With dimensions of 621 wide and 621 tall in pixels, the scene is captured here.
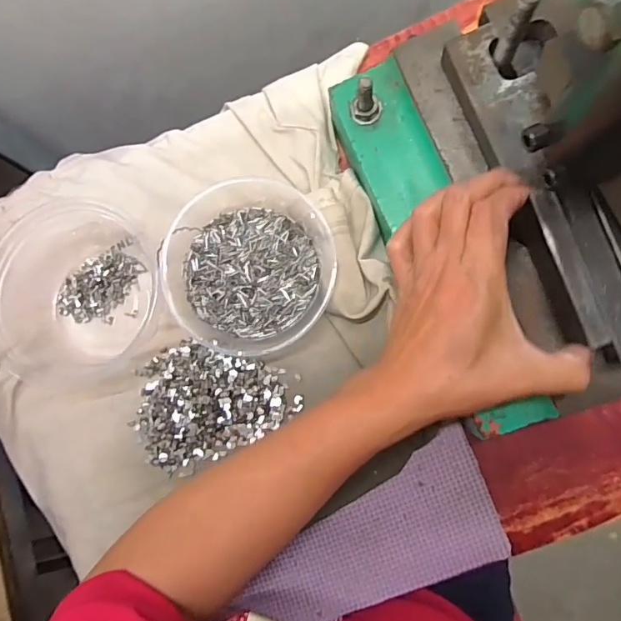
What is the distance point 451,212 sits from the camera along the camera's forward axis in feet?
0.847

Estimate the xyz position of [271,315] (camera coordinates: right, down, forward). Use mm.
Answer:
(-28, 4, 343)

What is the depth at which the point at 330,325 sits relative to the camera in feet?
1.170

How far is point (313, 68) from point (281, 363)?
0.241 metres

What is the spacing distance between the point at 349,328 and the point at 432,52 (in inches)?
7.48

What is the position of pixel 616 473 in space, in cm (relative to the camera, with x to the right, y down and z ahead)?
(21.5, 11.4, 34.3)

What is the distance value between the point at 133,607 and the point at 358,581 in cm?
17.1

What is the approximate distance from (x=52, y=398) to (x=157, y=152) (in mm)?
220

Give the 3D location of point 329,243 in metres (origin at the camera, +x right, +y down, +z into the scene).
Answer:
(0.013, -0.045, 0.329)

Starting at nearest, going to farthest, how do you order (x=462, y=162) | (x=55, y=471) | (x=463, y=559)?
(x=462, y=162) < (x=463, y=559) < (x=55, y=471)

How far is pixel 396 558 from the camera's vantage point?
34.6 centimetres

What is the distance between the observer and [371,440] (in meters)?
0.261

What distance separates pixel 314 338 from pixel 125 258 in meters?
0.172

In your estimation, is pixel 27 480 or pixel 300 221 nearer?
pixel 300 221

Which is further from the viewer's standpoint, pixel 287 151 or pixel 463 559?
pixel 287 151

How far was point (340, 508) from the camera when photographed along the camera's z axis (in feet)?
1.153

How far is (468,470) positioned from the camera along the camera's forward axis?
0.346 m

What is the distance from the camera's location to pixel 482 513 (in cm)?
34.2

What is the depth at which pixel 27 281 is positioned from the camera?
1.237 ft

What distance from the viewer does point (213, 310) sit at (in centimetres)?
34.8

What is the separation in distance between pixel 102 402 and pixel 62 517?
9.3cm

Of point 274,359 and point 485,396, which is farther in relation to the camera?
point 274,359

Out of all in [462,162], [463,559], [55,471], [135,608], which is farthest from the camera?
[55,471]
